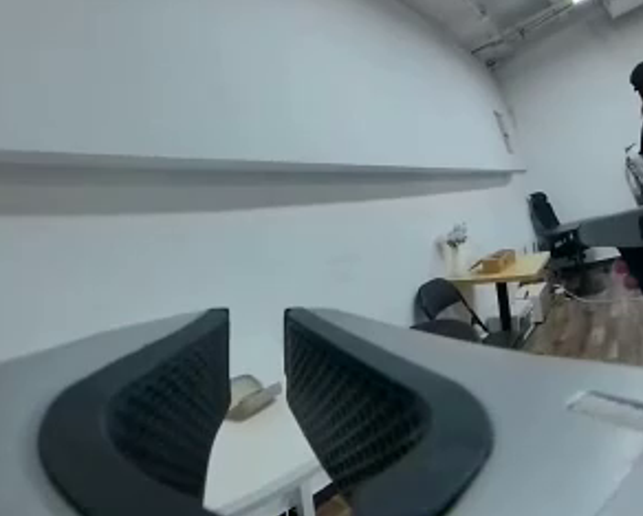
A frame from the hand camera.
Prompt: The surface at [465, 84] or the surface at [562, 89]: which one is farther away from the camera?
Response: the surface at [562, 89]

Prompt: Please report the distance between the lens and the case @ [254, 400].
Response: 0.85 m

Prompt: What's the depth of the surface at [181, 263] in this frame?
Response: 1.10 m

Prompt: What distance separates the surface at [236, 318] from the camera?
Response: 1.25 m

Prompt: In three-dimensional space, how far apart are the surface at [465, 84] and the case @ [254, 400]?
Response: 3.58 m

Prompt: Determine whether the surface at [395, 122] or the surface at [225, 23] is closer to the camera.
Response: the surface at [225, 23]

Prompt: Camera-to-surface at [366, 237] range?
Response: 1.83 m

